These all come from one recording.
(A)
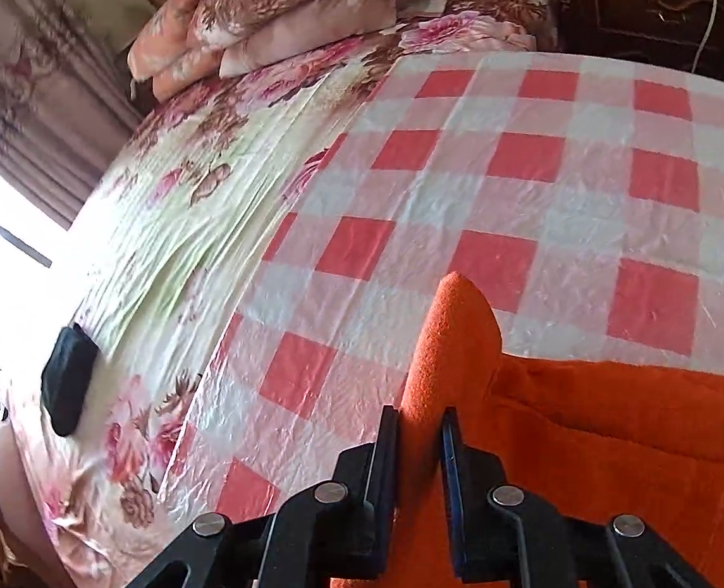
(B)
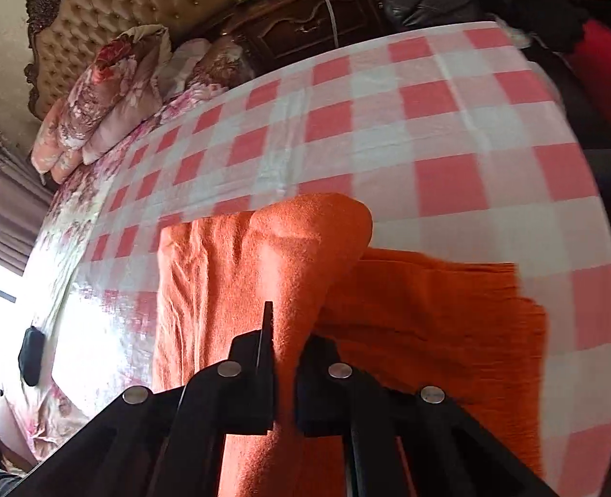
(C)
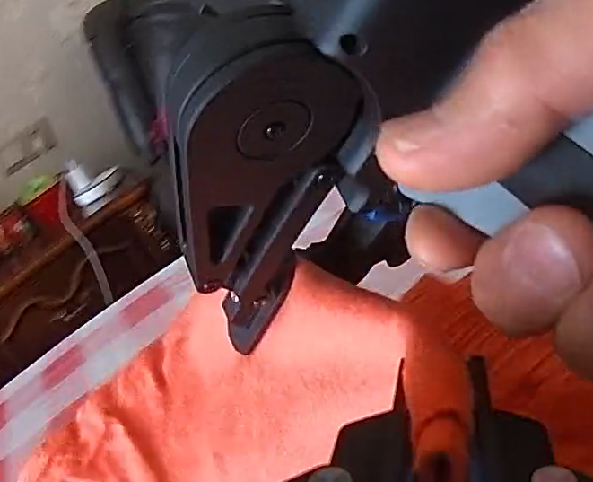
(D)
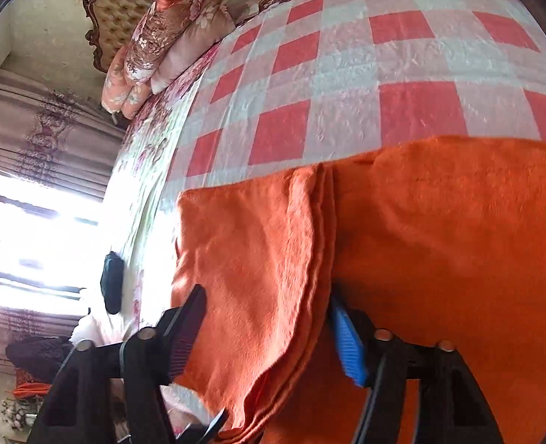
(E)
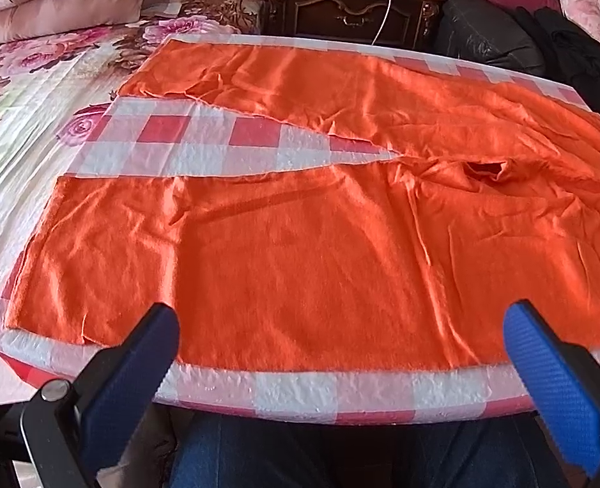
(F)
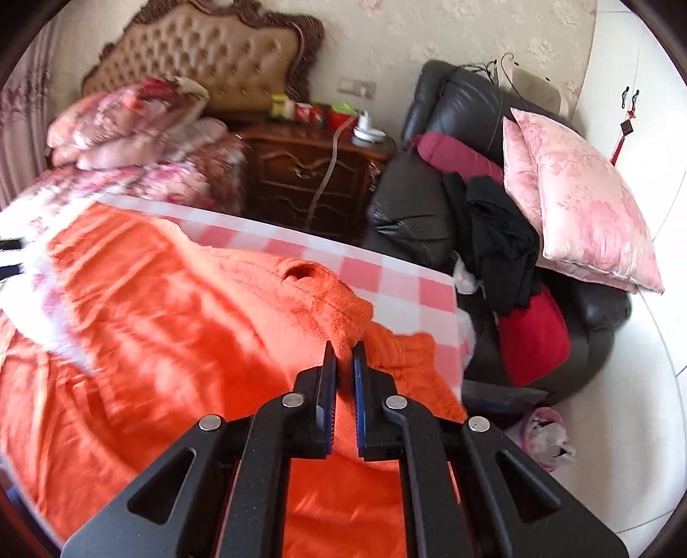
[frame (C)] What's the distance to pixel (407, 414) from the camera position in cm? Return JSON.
{"result_cm": 10.1}
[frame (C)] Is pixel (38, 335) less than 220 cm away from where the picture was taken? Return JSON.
{"result": true}
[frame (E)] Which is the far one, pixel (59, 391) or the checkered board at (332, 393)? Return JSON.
{"result": "checkered board at (332, 393)"}
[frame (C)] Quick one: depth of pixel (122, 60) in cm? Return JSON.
{"result_cm": 127.1}
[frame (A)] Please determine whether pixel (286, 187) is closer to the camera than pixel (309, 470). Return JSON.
{"result": false}
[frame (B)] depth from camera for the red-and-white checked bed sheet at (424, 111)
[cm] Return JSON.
{"result_cm": 26.2}
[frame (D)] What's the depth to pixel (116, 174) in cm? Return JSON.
{"result_cm": 131.5}
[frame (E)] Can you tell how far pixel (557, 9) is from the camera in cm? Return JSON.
{"result_cm": 87.0}
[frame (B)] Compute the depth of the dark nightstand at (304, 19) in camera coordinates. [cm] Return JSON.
{"result_cm": 75.5}
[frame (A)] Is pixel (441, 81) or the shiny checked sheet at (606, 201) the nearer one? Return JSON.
{"result": "shiny checked sheet at (606, 201)"}
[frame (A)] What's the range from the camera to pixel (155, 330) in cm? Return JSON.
{"result_cm": 63.3}
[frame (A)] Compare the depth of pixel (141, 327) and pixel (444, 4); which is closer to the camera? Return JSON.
{"result": "pixel (141, 327)"}
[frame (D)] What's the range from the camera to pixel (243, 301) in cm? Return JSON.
{"result_cm": 14.0}
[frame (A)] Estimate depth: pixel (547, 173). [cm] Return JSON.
{"result_cm": 26.6}
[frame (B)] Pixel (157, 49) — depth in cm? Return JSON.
{"result_cm": 98.1}
